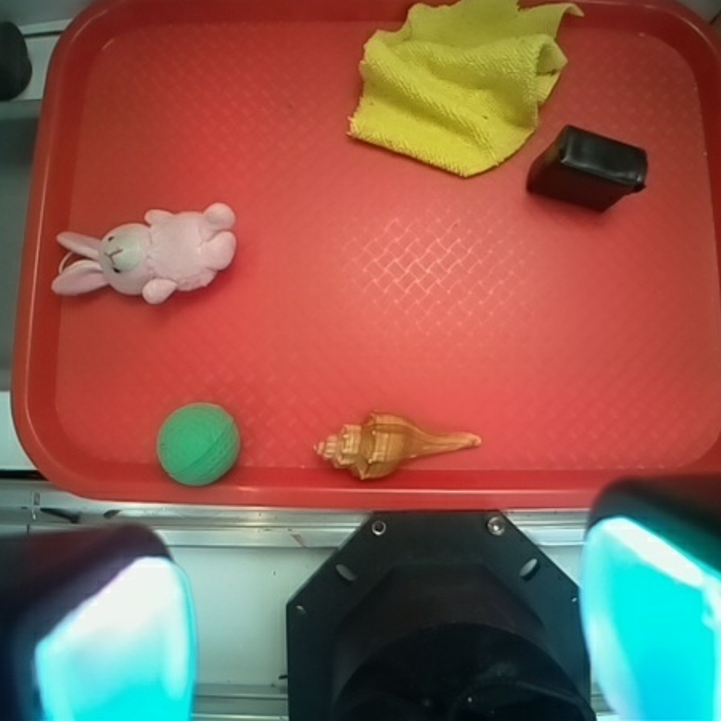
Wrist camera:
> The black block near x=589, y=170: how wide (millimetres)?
About 56 millimetres.
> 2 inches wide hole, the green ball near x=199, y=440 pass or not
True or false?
True.
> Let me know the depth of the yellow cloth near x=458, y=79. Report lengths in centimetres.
About 29.2 centimetres.
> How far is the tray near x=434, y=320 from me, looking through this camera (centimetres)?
About 29.0 centimetres.
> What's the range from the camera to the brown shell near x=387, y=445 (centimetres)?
About 25.7 centimetres.
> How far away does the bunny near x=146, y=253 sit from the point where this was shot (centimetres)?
About 26.0 centimetres.
